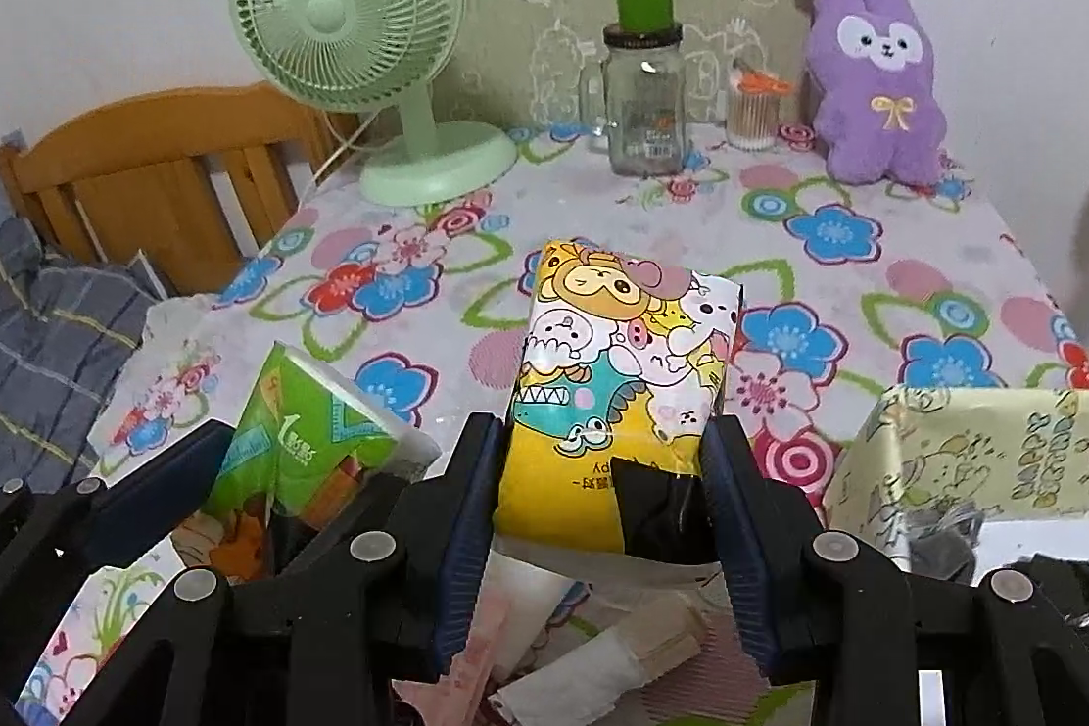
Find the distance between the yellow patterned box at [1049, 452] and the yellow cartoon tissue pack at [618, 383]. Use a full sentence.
The segment joining the yellow patterned box at [1049, 452] and the yellow cartoon tissue pack at [618, 383] has a length of 21.6 cm.
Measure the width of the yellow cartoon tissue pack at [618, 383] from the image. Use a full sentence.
The estimated width of the yellow cartoon tissue pack at [618, 383] is 3.9 cm.
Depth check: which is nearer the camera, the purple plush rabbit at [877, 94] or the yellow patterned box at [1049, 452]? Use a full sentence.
Of the purple plush rabbit at [877, 94] and the yellow patterned box at [1049, 452], nearest the camera position is the yellow patterned box.
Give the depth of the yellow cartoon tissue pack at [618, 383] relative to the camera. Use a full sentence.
The yellow cartoon tissue pack at [618, 383] lies at roughly 11.7 cm from the camera.
